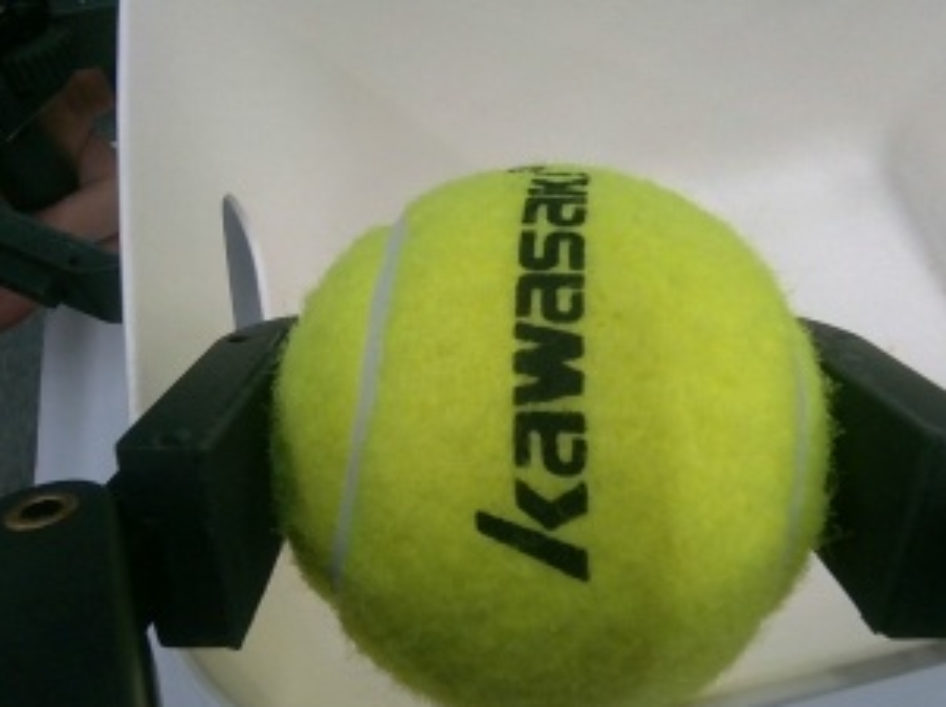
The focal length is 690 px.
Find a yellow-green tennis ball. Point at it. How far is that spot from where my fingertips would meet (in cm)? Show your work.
Where the fingertips would meet: at (537, 416), depth ~ 11.2 cm
Yellow-green tennis ball: at (551, 406), depth ~ 6.8 cm
Forward = object depth - fingertip depth = 6.8 - 11.2 = -4.4 cm
Right of the fingertips ~ -0.2 cm
Down from the fingertips ~ -0.4 cm
Straight-line distance = sqrt(forward**2 + right**2 + down**2) = sqrt((-4.4)**2 + (-0.2)**2 + (-0.4)**2) = 4.4 cm
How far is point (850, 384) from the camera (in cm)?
8.5
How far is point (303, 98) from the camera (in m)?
0.19
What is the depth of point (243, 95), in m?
0.17
